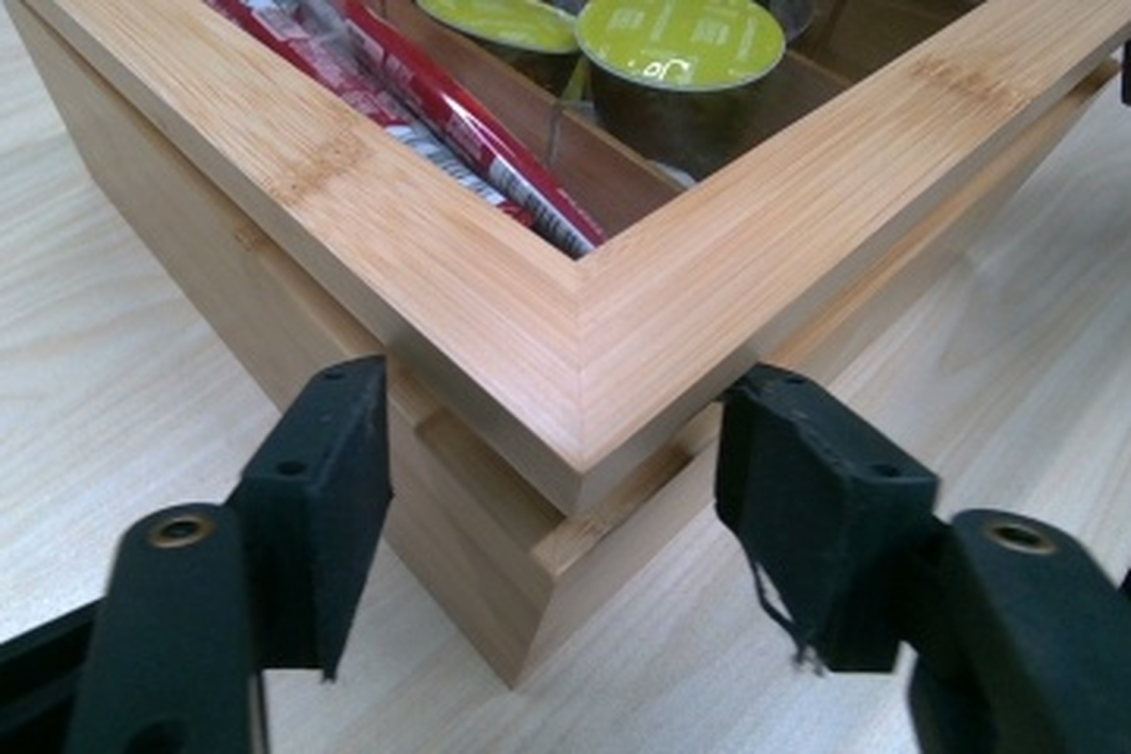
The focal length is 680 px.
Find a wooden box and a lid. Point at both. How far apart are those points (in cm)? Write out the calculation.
Wooden box: pixel (567, 359), depth: about 8.0 cm
Lid: pixel (695, 45), depth: about 16.9 cm
Difference in the image plane: about 9.0 cm
Depth difference = 16.9 - 8.0 = 8.9 cm
Distance = sqrt(difference in the image plane^2 + depth difference^2) = sqrt(9.0^2 + 8.9^2) = 12.7 cm
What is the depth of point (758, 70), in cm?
16.5
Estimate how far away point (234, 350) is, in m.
0.200
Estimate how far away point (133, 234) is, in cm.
23.2
